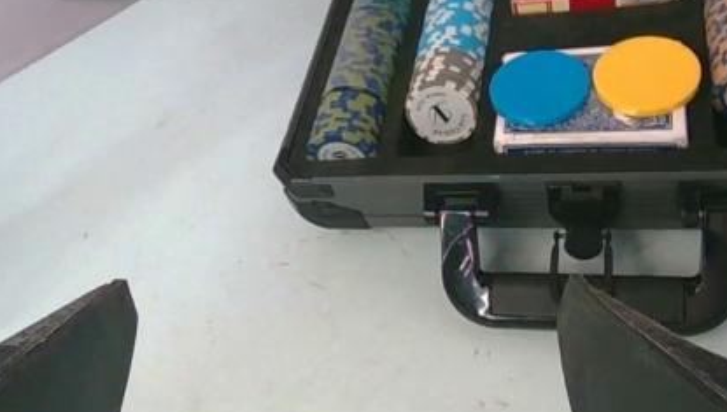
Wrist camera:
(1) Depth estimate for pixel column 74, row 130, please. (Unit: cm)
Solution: Around 58.1 cm.
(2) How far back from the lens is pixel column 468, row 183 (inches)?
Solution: Around 14.9 in.
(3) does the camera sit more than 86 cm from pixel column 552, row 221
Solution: No.
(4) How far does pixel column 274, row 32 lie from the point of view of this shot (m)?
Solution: Around 0.589 m.
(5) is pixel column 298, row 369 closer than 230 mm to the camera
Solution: No.
